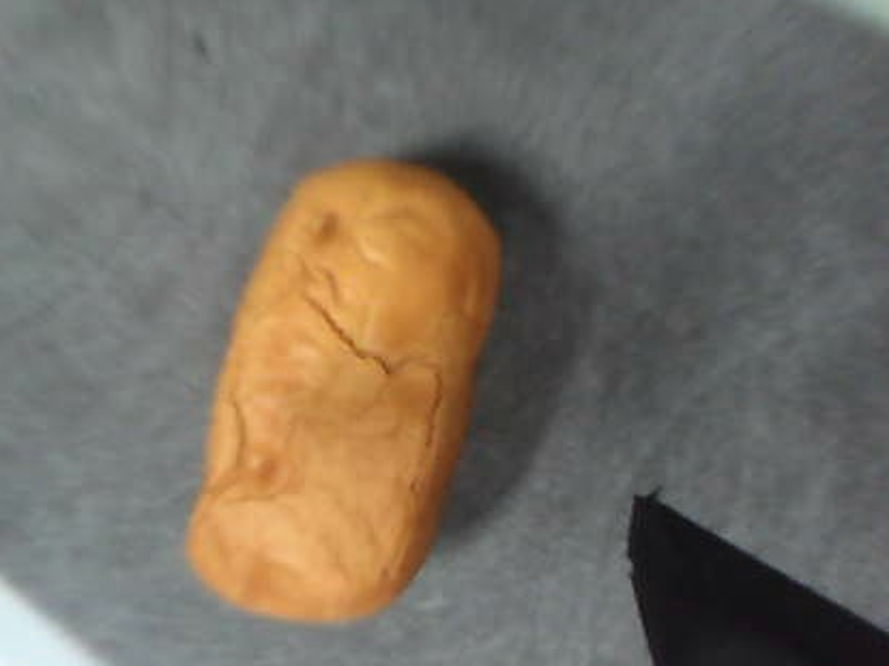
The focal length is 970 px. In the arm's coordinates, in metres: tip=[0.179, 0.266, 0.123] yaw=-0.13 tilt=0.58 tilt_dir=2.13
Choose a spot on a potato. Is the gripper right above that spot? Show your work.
Potato: at (346, 389)
Where the gripper would land: (419, 489)
Offset right in the picture ≈ -0.011 m
Offset up in the picture ≈ 0.017 m
Picture right, in the arm's axes = (cos(yaw), sin(yaw)) = (cos(-0.13), sin(-0.13)) = (0.992, -0.130)
Picture up, in the arm's axes = (-sin(yaw), cos(yaw)) = (0.130, 0.992)
Move = offset right * picture right + offset up * picture up = -0.011 * (0.992, -0.130) + 0.017 * (0.130, 0.992) = (-0.009, 0.018) m
Target = tip + move = (0.179, 0.266) + (-0.009, 0.018) = (0.170, 0.284) m
Distance to move = sqrt((-0.009)^2 + 0.018^2) = 0.02012 m
Lined up (within 0.02 m)? 0.02012 >= 0.02, so no
